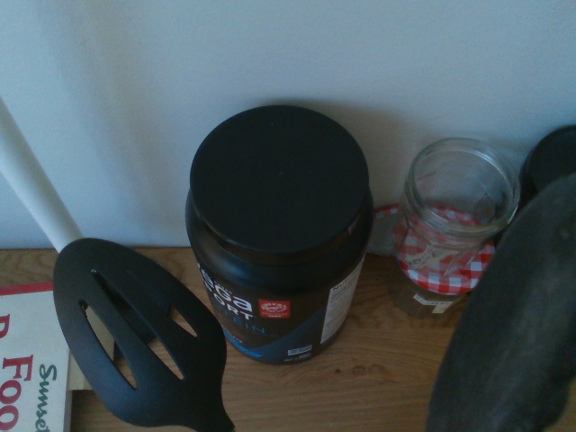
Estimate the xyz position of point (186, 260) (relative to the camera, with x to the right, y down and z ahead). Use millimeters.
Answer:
(-105, 51, 558)

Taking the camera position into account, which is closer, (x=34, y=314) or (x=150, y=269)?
(x=150, y=269)

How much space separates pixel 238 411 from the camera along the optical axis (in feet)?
1.584

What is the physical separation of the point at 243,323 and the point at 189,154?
0.138 m

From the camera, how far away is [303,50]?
339mm

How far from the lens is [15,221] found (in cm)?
51.5

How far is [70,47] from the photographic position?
1.089 feet

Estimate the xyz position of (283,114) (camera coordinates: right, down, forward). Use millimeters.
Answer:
(-3, -63, 357)

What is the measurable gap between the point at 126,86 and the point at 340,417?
1.076ft

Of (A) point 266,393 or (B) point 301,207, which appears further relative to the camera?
(A) point 266,393

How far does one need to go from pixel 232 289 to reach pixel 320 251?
69 mm

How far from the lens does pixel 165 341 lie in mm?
267

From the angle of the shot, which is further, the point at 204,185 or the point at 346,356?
the point at 346,356

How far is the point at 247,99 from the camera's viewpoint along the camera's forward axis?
0.374 meters

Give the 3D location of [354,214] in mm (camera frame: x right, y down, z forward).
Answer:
(38, 2, 322)

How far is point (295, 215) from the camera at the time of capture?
1.049ft

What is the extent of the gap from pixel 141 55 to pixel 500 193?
27.3 centimetres

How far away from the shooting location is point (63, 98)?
36.9 centimetres

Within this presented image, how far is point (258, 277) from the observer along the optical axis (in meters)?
0.332

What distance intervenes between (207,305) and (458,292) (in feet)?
0.773

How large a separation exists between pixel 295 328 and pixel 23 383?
0.231 metres
